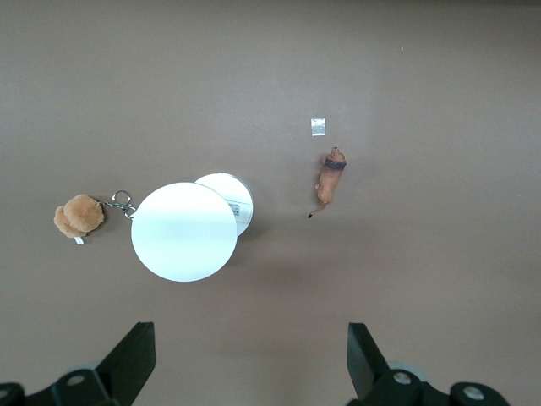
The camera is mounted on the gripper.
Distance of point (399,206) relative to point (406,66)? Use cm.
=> 24.5 cm or so.
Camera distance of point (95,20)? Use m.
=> 0.537 m or so.
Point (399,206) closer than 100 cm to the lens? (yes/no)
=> Yes
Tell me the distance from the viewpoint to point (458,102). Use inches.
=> Somewhere near 22.6 in.
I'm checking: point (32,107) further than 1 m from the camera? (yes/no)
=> No
